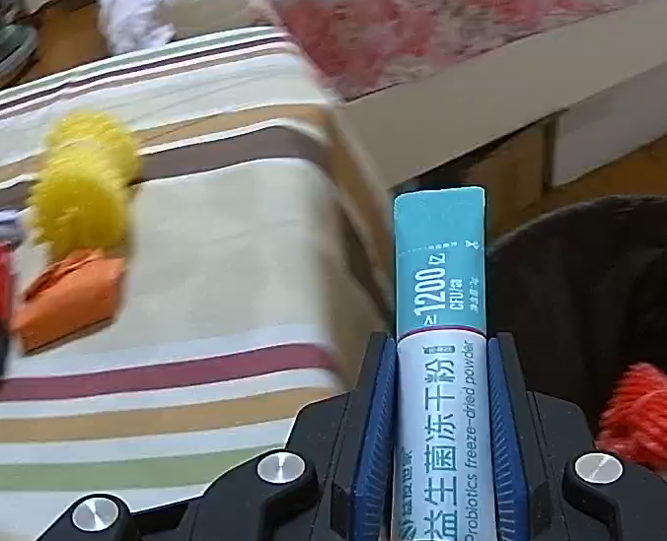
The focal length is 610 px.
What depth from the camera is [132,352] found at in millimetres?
236

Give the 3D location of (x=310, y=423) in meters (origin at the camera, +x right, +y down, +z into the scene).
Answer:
(-0.004, 0.024, 0.093)

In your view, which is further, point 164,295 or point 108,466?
point 164,295

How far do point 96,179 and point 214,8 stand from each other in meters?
0.360

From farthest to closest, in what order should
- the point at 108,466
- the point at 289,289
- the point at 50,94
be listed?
1. the point at 50,94
2. the point at 289,289
3. the point at 108,466

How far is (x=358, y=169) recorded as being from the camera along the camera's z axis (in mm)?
392

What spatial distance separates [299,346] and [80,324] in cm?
9.8

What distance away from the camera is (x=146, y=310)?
0.251m

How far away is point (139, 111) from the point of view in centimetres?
37.7

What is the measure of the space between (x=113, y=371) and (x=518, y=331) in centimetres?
22.8

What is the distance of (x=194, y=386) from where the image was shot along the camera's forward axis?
22.1 cm

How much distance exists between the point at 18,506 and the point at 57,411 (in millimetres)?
43

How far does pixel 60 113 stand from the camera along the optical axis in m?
0.401

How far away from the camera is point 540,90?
0.904m

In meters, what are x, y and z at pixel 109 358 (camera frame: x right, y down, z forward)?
(-0.092, 0.037, 0.236)

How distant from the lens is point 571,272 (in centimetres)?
35.7

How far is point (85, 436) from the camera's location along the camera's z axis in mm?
210

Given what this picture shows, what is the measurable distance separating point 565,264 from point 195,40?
325 mm

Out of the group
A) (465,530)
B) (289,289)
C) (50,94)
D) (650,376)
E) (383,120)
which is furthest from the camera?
(383,120)

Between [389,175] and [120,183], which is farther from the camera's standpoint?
[389,175]

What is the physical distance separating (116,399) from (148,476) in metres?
0.037

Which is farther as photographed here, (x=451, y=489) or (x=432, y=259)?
(x=432, y=259)

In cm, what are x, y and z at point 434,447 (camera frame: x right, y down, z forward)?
(1.6, 3.1, 10.0)
